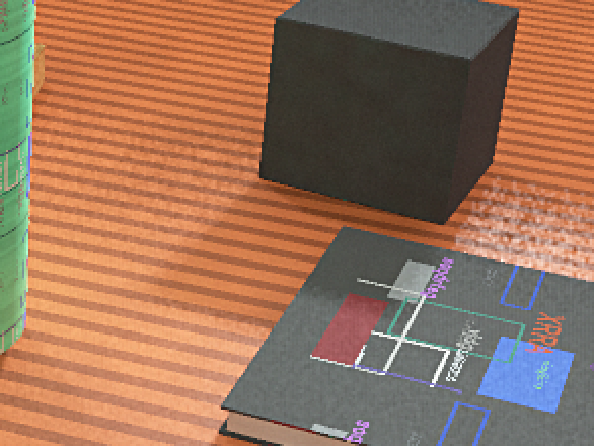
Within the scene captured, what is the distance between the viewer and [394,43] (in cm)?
57.3

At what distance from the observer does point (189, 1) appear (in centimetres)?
78.8

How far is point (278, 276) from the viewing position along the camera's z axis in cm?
54.5

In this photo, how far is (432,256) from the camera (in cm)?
55.0

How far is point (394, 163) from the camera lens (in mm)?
590

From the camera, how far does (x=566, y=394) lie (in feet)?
1.57

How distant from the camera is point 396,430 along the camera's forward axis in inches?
17.79
